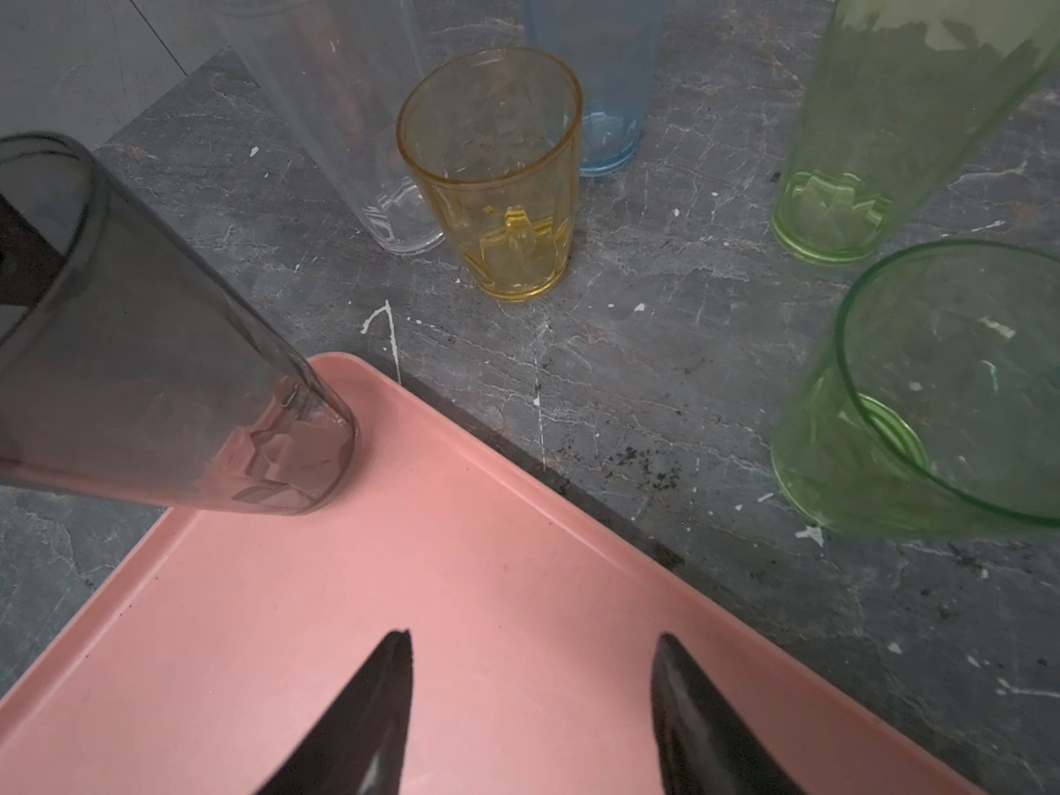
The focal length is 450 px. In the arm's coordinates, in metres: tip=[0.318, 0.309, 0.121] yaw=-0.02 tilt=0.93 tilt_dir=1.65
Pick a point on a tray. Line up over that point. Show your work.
Tray: at (175, 691)
Going straight down, the gripper lands at: (556, 641)
Offset right in the picture ≈ -0.176 m
Offset up in the picture ≈ -0.019 m
Picture right, in the arm's axes = (cos(yaw), sin(yaw)) = (cos(-0.02), sin(-0.02)) = (1.000, -0.020)
Picture up, in the arm's axes = (-sin(yaw), cos(yaw)) = (0.020, 1.000)
Move = offset right × picture right + offset up × picture up = -0.176 × (1.000, -0.020) + (-0.019) × (0.020, 1.000) = (-0.176, -0.015) m
Goal = tip + move = (0.318, 0.309) + (-0.176, -0.015) = (0.142, 0.294) m
Distance to move = √((-0.176)² + (-0.015)²) = 0.177 m
Lined up already (within 0.02 m)? 0.177 ≥ 0.02, so no
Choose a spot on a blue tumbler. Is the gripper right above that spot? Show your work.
Blue tumbler: at (604, 34)
Going straight down, the gripper lands at: (556, 641)
Offset right in the picture ≈ 0.038 m
Offset up in the picture ≈ 0.252 m
Picture right, in the arm's axes = (cos(yaw), sin(yaw)) = (cos(-0.02), sin(-0.02)) = (1.000, -0.020)
Picture up, in the arm's axes = (-sin(yaw), cos(yaw)) = (0.020, 1.000)
Move = offset right × picture right + offset up × picture up = 0.038 × (1.000, -0.020) + 0.252 × (0.020, 1.000) = (0.043, 0.251) m
Goal = tip + move = (0.318, 0.309) + (0.043, 0.251) = (0.361, 0.560) m
Distance to move = √(0.043² + 0.251²) = 0.255 m
Lined up (within 0.02 m)? 0.255 ≥ 0.02, so no
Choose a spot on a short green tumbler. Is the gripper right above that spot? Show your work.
Short green tumbler: at (992, 335)
Going straight down, the gripper lands at: (556, 641)
Offset right in the picture ≈ 0.157 m
Offset up in the picture ≈ 0.088 m
Picture right, in the arm's axes = (cos(yaw), sin(yaw)) = (cos(-0.02), sin(-0.02)) = (1.000, -0.020)
Picture up, in the arm's axes = (-sin(yaw), cos(yaw)) = (0.020, 1.000)
Move = offset right × picture right + offset up × picture up = 0.157 × (1.000, -0.020) + 0.088 × (0.020, 1.000) = (0.159, 0.085) m
Goal = tip + move = (0.318, 0.309) + (0.159, 0.085) = (0.477, 0.394) m
Distance to move = √(0.159² + 0.085²) = 0.180 m
Lined up (within 0.02 m)? 0.180 ≥ 0.02, so no
